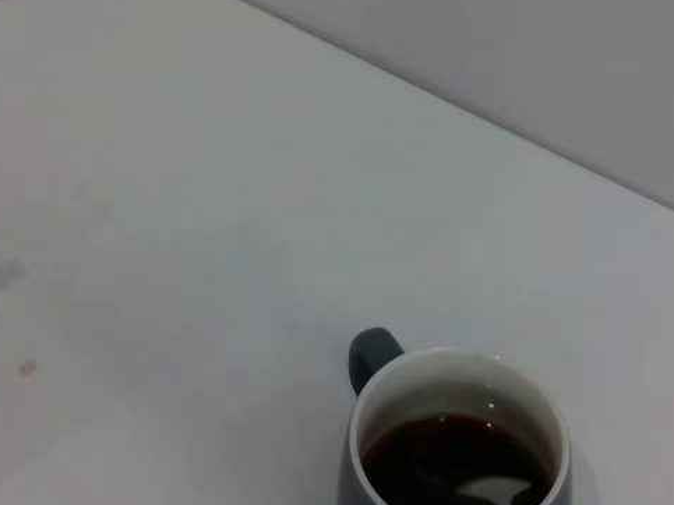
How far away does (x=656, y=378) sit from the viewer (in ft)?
1.38

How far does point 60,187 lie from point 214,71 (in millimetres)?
144

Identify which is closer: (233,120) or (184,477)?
(184,477)

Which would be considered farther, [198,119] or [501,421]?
[198,119]

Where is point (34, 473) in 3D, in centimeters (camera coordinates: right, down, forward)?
(-13.9, 10.1, 40.0)

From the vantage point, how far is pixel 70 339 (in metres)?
0.45

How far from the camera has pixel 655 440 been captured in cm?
39.8

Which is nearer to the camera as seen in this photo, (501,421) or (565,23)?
(501,421)

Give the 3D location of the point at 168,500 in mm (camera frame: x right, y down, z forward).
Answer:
(-75, 111, 387)

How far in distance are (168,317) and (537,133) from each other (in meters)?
0.26

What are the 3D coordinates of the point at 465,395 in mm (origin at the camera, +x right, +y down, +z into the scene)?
(54, 60, 356)

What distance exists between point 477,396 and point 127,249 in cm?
23.5

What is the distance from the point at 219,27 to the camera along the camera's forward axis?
0.65 meters

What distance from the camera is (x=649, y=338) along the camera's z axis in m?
0.43

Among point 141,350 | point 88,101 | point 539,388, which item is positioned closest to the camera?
point 539,388

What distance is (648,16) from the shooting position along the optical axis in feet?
1.39

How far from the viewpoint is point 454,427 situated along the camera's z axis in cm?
36.2

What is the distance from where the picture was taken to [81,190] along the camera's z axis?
0.53 metres

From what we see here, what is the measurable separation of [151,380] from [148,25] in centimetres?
32.7

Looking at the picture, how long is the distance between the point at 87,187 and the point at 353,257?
17.6 cm

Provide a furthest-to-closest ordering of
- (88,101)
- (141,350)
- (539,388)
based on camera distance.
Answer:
(88,101) > (141,350) > (539,388)

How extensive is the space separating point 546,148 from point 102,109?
29.9cm

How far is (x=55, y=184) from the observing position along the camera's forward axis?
1.747 ft
